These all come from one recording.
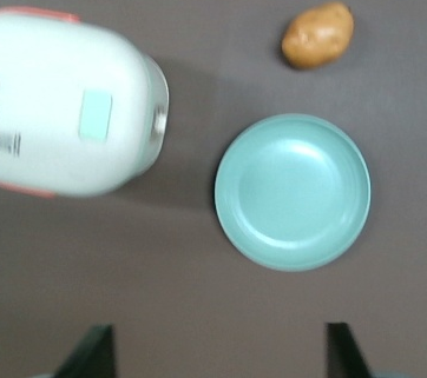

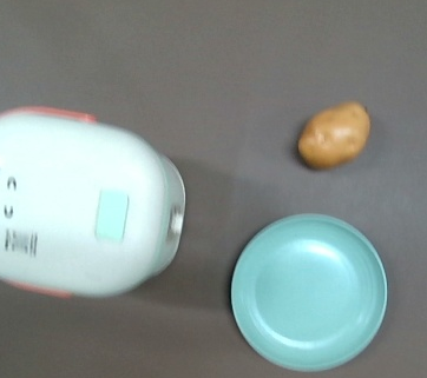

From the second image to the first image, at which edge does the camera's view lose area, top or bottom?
top

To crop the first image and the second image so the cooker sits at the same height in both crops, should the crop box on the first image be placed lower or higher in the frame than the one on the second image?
higher

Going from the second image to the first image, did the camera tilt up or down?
down

